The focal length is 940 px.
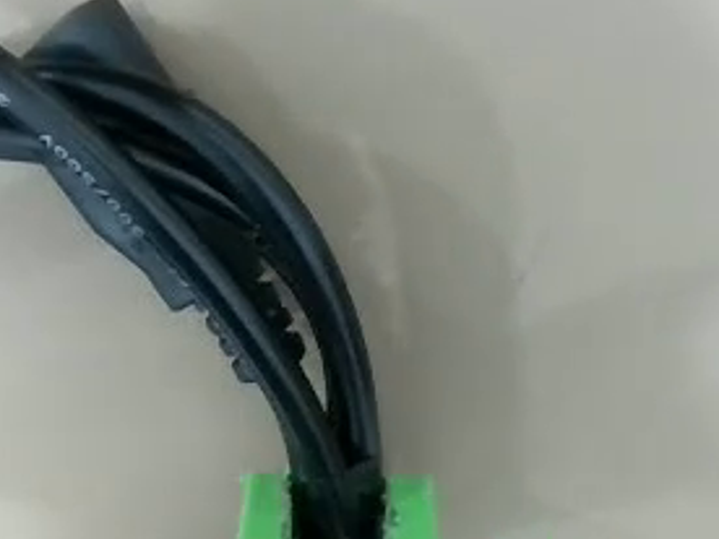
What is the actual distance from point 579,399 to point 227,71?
0.078 metres

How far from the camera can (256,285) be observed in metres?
0.140

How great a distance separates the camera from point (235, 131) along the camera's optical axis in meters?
0.132

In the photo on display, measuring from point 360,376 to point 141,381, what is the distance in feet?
0.130

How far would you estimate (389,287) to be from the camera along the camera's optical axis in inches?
5.93

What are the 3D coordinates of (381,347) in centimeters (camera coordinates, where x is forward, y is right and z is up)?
(15.4, 0.3, -1.3)

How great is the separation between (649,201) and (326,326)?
0.177 ft

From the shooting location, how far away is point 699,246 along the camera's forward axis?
0.478 ft

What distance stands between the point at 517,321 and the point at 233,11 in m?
0.066

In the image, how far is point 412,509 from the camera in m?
0.134

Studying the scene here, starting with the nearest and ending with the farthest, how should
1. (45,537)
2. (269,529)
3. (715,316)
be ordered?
(269,529), (715,316), (45,537)

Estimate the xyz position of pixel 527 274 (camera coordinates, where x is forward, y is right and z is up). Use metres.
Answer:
(0.149, 0.027, -0.001)

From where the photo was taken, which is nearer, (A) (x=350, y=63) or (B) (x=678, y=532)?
(A) (x=350, y=63)

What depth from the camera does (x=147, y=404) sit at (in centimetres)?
15.9

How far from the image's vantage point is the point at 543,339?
0.152 meters

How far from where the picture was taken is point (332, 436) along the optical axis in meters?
0.145

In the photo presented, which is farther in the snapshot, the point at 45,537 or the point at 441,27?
the point at 45,537

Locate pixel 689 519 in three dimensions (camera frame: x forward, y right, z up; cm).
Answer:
(16.2, 6.0, -4.6)

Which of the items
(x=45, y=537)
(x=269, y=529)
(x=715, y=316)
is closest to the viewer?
(x=269, y=529)

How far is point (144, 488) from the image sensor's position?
0.165 m

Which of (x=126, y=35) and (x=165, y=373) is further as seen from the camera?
(x=165, y=373)
